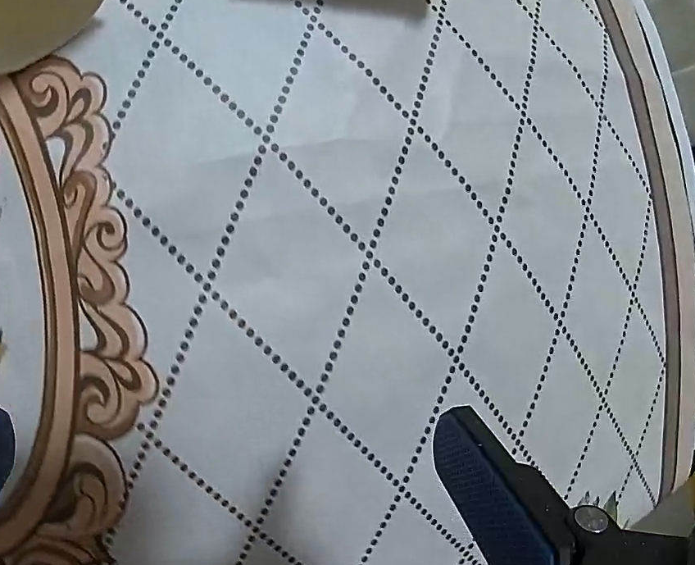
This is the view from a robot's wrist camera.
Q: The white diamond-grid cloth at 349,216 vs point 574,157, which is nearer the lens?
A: That's the white diamond-grid cloth at 349,216.
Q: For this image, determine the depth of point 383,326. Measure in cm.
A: I'd estimate 22.1 cm.
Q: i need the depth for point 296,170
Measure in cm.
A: Looks like 20.8 cm.
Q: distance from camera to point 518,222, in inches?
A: It's 9.7 in away.
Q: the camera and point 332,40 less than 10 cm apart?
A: no
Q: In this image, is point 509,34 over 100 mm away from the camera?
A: yes
